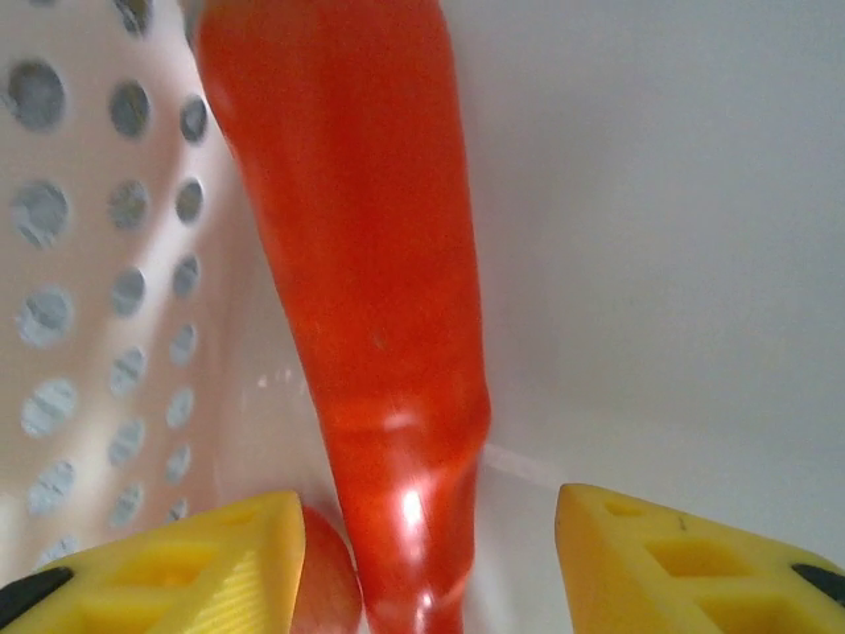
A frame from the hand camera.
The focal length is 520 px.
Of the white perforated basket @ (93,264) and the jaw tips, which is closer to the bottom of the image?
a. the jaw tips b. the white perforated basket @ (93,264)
a.
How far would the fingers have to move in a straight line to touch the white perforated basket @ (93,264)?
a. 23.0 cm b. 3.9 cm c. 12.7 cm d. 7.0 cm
d.
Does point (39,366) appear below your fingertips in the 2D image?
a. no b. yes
a.
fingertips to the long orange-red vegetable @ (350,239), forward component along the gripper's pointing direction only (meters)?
0.010 m
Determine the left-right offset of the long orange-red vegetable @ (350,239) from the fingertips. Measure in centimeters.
left by 1.3 cm
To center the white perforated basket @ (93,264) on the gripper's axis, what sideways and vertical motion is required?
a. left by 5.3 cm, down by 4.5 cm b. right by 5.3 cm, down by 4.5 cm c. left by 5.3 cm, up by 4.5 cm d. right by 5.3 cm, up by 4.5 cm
c.
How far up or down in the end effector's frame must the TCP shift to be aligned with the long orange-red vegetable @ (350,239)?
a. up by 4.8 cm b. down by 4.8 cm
a.
